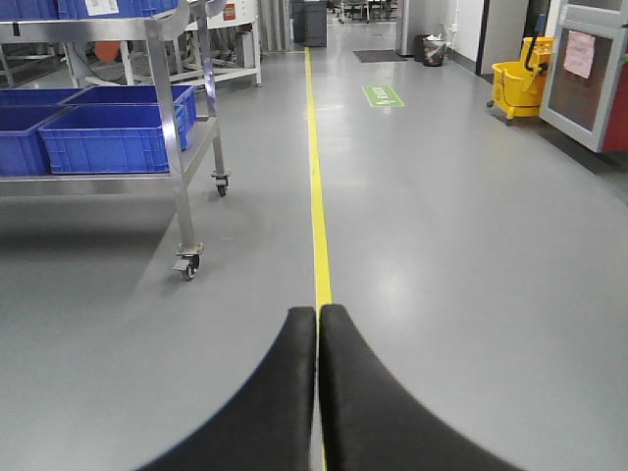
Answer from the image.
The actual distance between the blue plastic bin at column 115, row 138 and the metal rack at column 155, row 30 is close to 0.420 m.
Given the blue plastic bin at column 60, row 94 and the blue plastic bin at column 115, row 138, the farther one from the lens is the blue plastic bin at column 60, row 94.
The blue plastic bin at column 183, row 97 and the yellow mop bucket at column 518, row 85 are 2.205 m apart.
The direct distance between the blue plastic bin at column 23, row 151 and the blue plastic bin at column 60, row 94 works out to 0.645 m.
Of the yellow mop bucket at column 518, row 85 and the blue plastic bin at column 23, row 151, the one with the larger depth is the yellow mop bucket.
